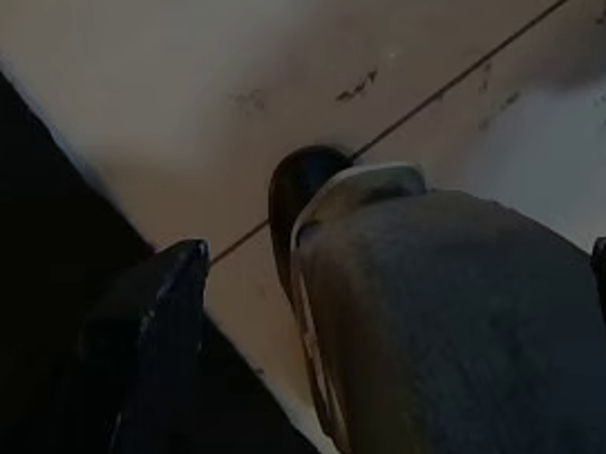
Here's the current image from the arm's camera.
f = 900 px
**Tell me the distance from the viewpoint to the point at (329, 206). Answer in cm. Digits only.**
33.8

**Measure the straight-line distance from the point at (329, 206) to the point at (220, 323). Answer in cm. Digits only.**
31.1

**Is the point at (139, 157) at less than 26 cm from the camera? Reply YES or NO.**
NO

**Need depth of the point at (220, 323) from the camera. Answer in cm. Digits only.**
63.3

**Straight-line distance, the point at (271, 61) to the point at (323, 74)? Answer in cm. Digits only.**
3.6

**The point at (271, 61) is how far from the camera? Answer in cm. Digits only.**
59.6

**I want to know how far the point at (88, 209) is from the point at (137, 21). Answer in cm. Digits only.**
12.9

